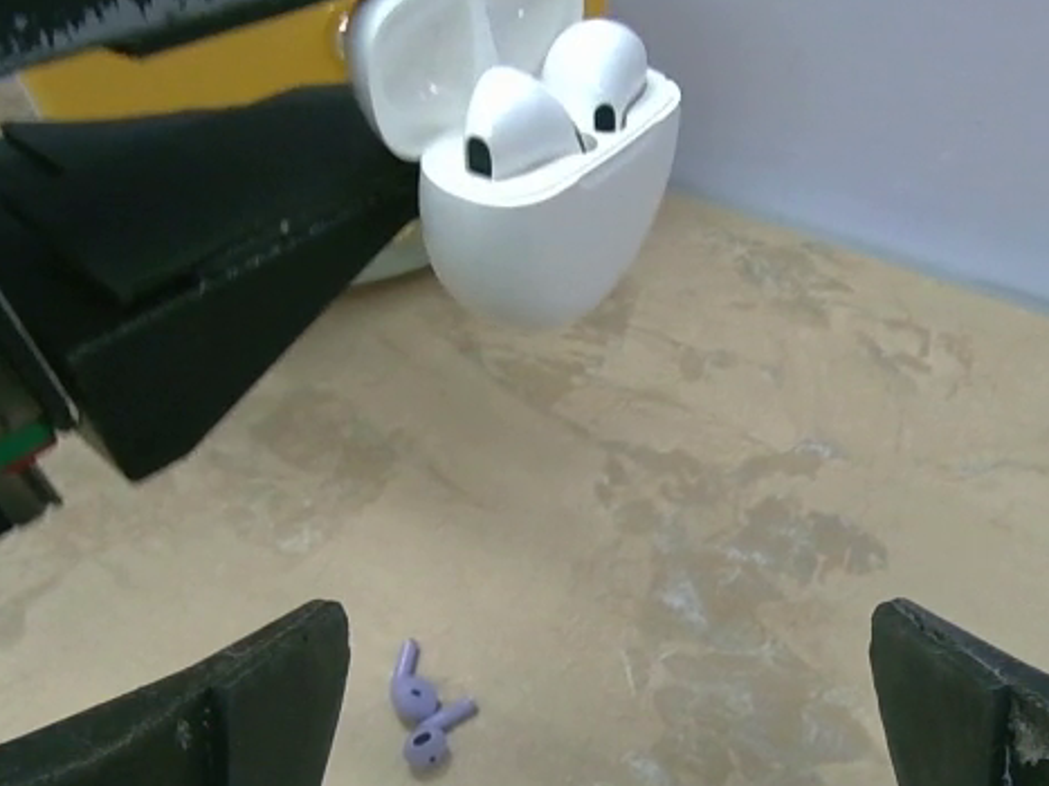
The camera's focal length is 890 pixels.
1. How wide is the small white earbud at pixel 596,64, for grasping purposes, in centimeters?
Probably around 1.4 centimeters.
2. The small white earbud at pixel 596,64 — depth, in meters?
The camera is 0.124 meters from the small white earbud at pixel 596,64.
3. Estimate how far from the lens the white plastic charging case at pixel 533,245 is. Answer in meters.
The depth is 0.120 meters.
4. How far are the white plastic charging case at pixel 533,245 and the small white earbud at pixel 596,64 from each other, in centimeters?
About 2.9 centimeters, straight-line.
